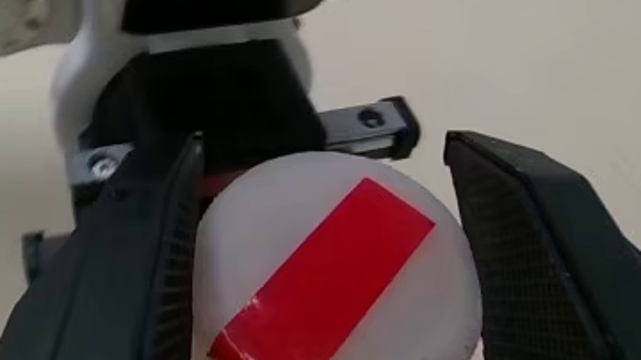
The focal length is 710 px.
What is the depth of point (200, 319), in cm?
8.4
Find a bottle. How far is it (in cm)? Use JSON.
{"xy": [337, 296], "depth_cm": 8.4}
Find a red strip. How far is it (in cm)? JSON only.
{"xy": [276, 344], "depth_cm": 7.9}
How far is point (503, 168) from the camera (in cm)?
8.6
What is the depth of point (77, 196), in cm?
14.2
